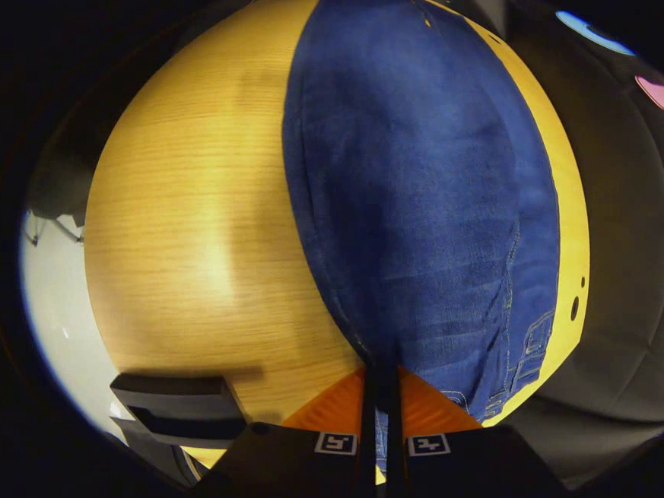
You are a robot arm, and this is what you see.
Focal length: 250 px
The surface at (x=281, y=233) lies at roughly 4.7 in from the camera.
The surface at (x=253, y=391) has a depth from the camera of 4.4 in.
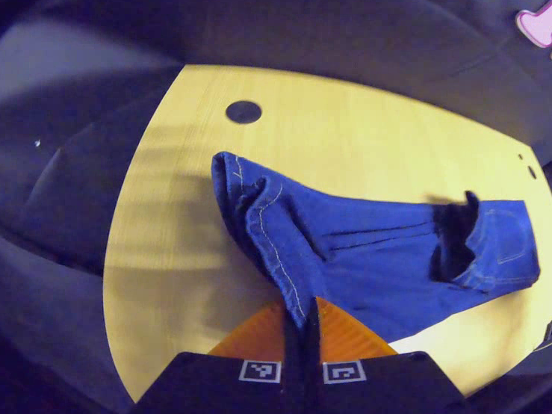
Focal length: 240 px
The surface at (x=240, y=355) lies at roughly 3.2 in from the camera.
The surface at (x=396, y=241) has a depth from the camera of 9.0 in.
